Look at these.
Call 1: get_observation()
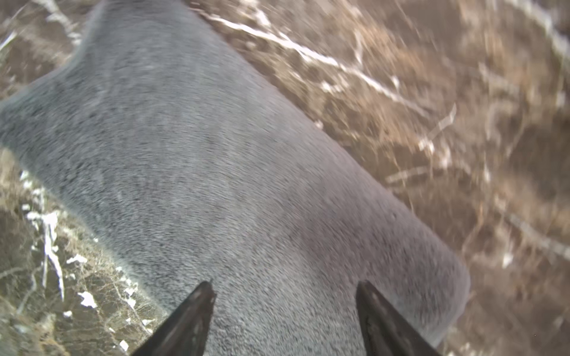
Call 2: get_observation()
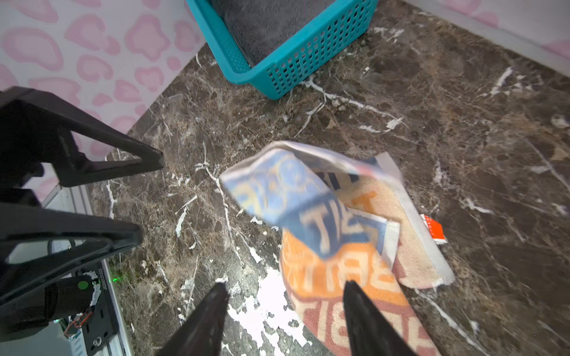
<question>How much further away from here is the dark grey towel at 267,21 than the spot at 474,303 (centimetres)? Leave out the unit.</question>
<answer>15.0</answer>
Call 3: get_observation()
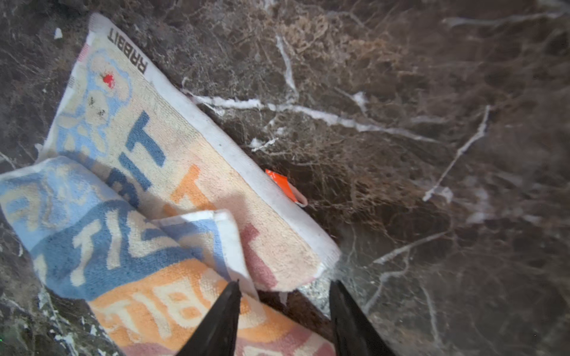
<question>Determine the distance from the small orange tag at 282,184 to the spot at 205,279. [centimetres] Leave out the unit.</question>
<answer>7.8</answer>
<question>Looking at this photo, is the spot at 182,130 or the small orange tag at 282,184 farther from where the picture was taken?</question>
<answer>spot at 182,130</answer>
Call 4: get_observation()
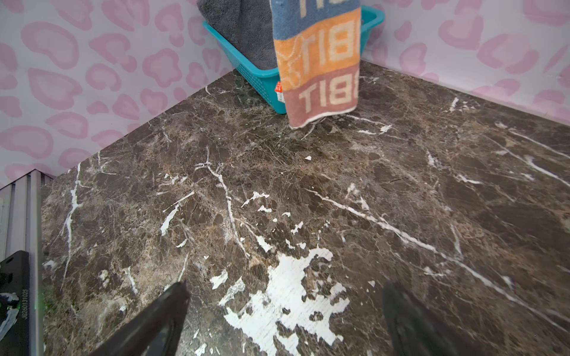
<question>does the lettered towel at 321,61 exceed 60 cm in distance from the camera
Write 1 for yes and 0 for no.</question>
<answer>0</answer>
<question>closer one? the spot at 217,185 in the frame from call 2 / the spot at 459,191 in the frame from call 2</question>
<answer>spot at 459,191 in the frame from call 2</answer>
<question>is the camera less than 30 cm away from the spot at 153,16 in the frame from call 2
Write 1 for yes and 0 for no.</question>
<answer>0</answer>
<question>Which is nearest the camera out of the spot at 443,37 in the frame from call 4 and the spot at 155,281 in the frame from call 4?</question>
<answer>spot at 155,281 in the frame from call 4</answer>
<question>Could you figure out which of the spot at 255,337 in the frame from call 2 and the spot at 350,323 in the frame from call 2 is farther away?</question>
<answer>spot at 255,337 in the frame from call 2</answer>
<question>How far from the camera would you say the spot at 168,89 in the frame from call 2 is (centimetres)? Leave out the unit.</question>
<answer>46.6</answer>
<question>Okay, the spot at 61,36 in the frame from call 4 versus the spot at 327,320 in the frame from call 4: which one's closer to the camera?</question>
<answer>spot at 327,320 in the frame from call 4</answer>
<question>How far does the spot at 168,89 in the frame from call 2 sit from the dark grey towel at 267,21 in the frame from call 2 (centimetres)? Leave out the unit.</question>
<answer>27.3</answer>
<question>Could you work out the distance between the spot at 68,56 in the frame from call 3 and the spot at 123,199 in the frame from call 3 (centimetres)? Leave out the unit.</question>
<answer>13.4</answer>
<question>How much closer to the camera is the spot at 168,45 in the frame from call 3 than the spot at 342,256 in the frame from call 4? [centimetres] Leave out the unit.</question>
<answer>9.3</answer>
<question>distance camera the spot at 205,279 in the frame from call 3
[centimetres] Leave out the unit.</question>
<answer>13.3</answer>
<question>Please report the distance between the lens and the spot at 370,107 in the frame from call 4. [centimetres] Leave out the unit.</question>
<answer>38.0</answer>
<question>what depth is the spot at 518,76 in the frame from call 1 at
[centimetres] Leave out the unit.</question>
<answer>20.4</answer>
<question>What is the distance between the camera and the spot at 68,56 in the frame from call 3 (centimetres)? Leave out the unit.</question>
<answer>17.8</answer>
